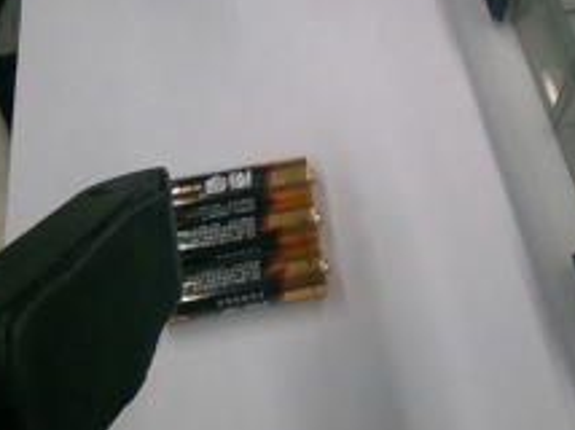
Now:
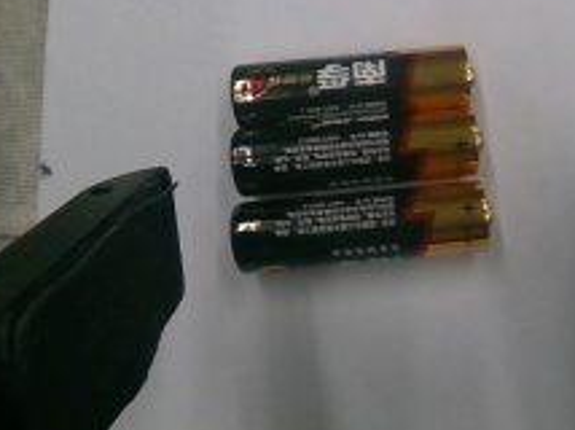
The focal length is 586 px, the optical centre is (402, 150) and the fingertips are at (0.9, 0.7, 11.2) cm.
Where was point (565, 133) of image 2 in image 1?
[383, 209]
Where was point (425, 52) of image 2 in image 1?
[278, 162]
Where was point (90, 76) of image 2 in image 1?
[40, 201]
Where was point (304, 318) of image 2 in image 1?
[200, 357]
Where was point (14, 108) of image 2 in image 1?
out of view
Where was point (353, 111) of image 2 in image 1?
[231, 206]
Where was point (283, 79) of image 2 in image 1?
[182, 189]
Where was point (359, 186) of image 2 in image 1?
[237, 257]
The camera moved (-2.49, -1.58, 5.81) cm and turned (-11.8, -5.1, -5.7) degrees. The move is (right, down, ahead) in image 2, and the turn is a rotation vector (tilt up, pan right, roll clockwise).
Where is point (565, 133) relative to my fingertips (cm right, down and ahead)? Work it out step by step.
Same point in image 1: (383, 209)
Lens distortion: small
Corrected for the turn = (383, 209) rotated by (11.8, 5.1, 5.7) degrees = (436, 88)
Disparity in x = 436 − 565 = -129 px
Pixels from centre = 436 − 402 = 34 px
Depth = (focal length × move right − pixels from centre × move ahead) / disparity = (586 × (-2.49) − 34 × 5.81) / (-129) = (-1459.14 − 197.54) / (-129) = -1656.68 / (-129) = 12.8 cm
Right of the camera = (x − centre x) × depth / focal length = (565 − 402) × 12.8 / 586 = 3.6 cm
Down from the camera = (y − centre y) × depth / focal length = (133 − 150) × 12.8 / 586 = -0.4 cm
From the fingertips = (right, down, depth) − fingertips = (3.6, -0.4, 12.8) − (0.9, 0.7, 11.2) = (2.7, -1.1, 1.6) cm
Would closing now pinch that exact spot? no
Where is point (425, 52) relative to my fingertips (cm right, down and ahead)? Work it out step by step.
Same point in image 1: (278, 162)
Lens distortion: small
Corrected for the turn = (278, 162) rotated by (11.8, 5.1, 5.7) degrees = (335, 31)
Disparity in x = 335 − 425 = -90 px
Pixels from centre = 335 − 402 = -67 px
Depth = (focal length × move right − pixels from centre × move ahead) / disparity = (586 × (-2.49) − (-67) × 5.81) / (-90) = (-1459.14 − (-389.27)) / (-90) = -1069.87 / (-90) = 11.9 cm
Right of the camera = (x − centre x) × depth / focal length = (425 − 402) × 11.9 / 586 = 0.5 cm
Down from the camera = (y − centre y) × depth / focal length = (52 − 150) × 11.9 / 586 = -2.0 cm
From the fingertips = (right, down, depth) − fingertips = (0.5, -2.0, 11.9) − (0.9, 0.7, 11.2) = (-0.4, -2.7, 0.7) cm
Would closing now pinch that exact spot? no
